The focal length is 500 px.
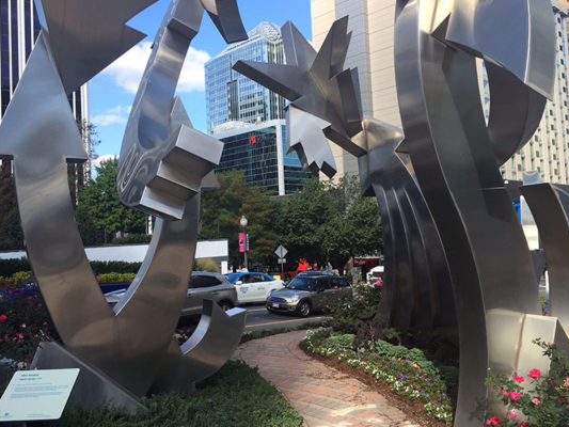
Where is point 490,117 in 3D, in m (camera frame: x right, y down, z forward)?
(2.64, -1.22, 6.38)

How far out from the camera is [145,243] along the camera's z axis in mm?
26555

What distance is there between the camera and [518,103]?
597 centimetres

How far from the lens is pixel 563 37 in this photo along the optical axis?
2813 inches

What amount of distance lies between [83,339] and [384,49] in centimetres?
5720

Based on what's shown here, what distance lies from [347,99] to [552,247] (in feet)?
13.7

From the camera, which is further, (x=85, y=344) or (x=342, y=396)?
(x=342, y=396)

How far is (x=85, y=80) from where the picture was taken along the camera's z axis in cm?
552

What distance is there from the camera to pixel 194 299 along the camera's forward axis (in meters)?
13.4

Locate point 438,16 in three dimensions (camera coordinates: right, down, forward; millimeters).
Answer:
(1517, -1944, 4920)

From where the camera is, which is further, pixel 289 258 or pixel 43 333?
pixel 289 258

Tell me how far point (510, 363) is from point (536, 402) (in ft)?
1.68

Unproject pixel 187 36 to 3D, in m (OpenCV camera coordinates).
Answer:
(-1.15, -2.09, 5.91)

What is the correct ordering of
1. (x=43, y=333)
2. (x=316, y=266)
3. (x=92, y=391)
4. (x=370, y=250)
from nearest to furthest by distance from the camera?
1. (x=92, y=391)
2. (x=43, y=333)
3. (x=370, y=250)
4. (x=316, y=266)

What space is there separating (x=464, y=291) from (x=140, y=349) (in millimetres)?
3579

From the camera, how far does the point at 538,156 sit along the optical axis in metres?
63.0

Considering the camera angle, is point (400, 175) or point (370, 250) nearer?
point (400, 175)

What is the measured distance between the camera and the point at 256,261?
133ft

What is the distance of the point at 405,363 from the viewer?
7334 millimetres

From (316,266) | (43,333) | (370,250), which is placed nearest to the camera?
(43,333)

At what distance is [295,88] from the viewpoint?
28.1 feet

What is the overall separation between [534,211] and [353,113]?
3.70m

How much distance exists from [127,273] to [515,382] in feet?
66.0
